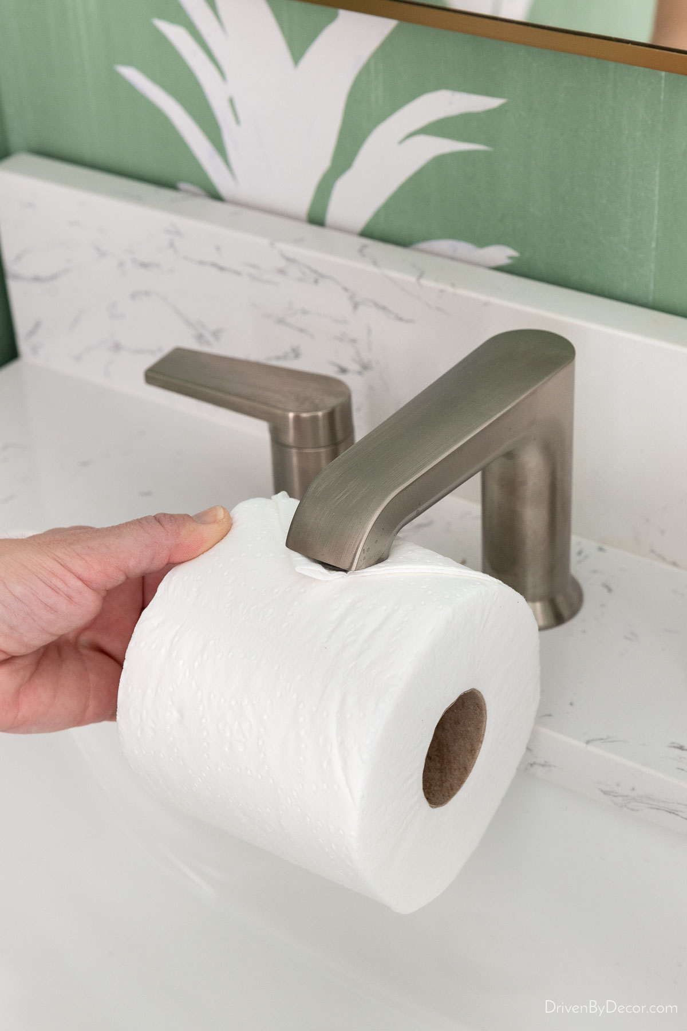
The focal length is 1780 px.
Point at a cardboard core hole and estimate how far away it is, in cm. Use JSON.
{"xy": [454, 747], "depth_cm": 57.6}
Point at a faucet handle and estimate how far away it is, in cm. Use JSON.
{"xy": [271, 401], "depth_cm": 65.5}
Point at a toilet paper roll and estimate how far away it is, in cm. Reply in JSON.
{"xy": [334, 705], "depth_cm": 51.2}
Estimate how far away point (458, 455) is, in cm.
57.6
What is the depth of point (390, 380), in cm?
73.4
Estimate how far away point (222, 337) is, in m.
0.78
